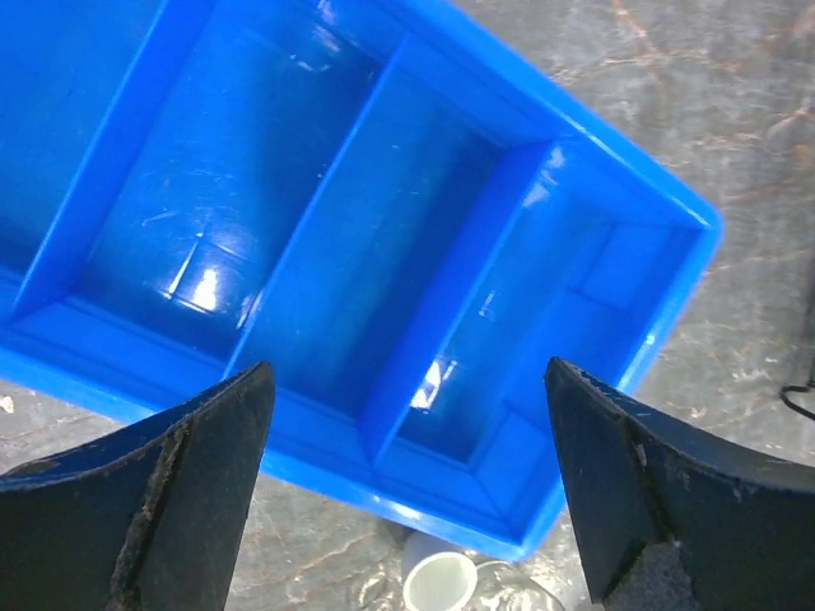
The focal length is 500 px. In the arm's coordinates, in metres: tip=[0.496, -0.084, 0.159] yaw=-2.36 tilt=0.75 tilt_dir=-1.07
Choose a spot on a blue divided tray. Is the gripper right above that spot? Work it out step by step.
Blue divided tray: pixel (340, 191)
Spot straight below the gripper: (349, 300)
Offset right in the picture ≈ -0.004 m
Offset up in the picture ≈ 0.061 m
Picture right, in the arm's axes = (cos(yaw), sin(yaw)) = (cos(-2.36), sin(-2.36)) = (-0.710, -0.704)
Picture up, in the arm's axes = (-sin(yaw), cos(yaw)) = (0.704, -0.710)
Move = offset right × picture right + offset up × picture up = -0.004 × (-0.710, -0.704) + 0.061 × (0.704, -0.710) = (0.046, -0.040) m
New position = tip + move = (0.496, -0.084) + (0.046, -0.040) = (0.542, -0.124) m
Length of the move = √(0.046² + (-0.040)²) = 0.061 m
Lined up (within 0.02 m)? 0.061 ≥ 0.02, so no
